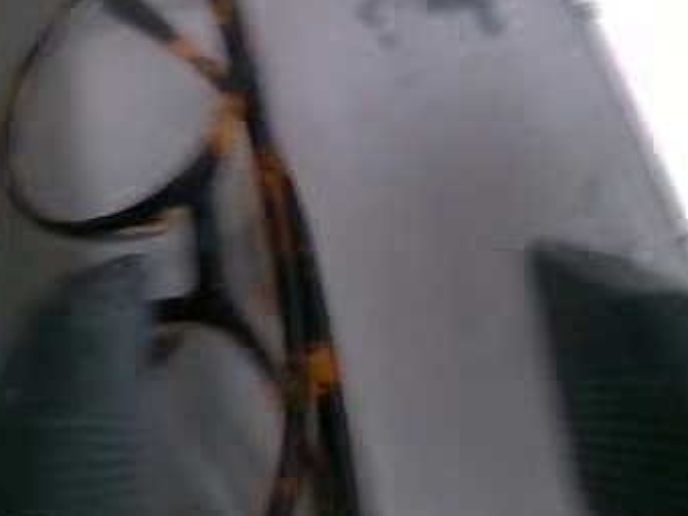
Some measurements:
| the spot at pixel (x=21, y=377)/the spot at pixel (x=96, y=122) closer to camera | The spot at pixel (x=21, y=377) |
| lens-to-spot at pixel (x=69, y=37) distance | 13.7 centimeters |
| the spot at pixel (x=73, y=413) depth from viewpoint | 7.1 centimeters |
